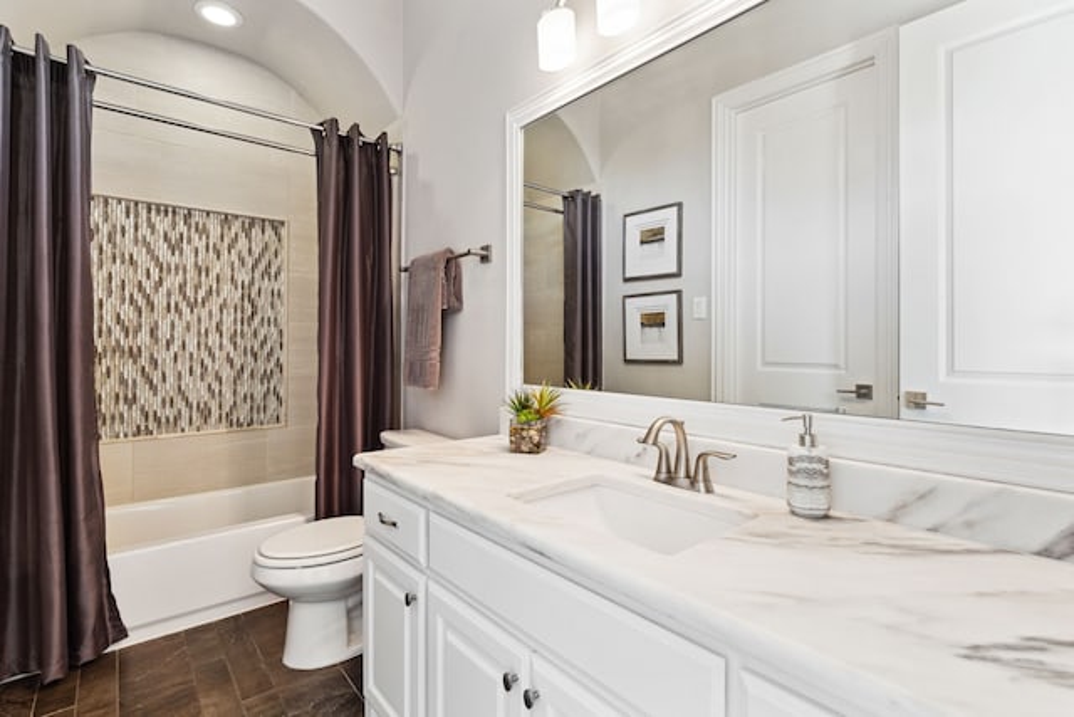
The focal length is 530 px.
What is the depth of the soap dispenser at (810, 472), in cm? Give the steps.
Edge pixels: (806, 412), (810, 518)
True size ≈ 18.9 cm
Apparent size = √((810 − 806)² + (518 − 412)²) = 106 px
Distance from the camera = focal length × true size ÷ apparent size = 530 × 18.9 ÷ 106 = 94.5 cm
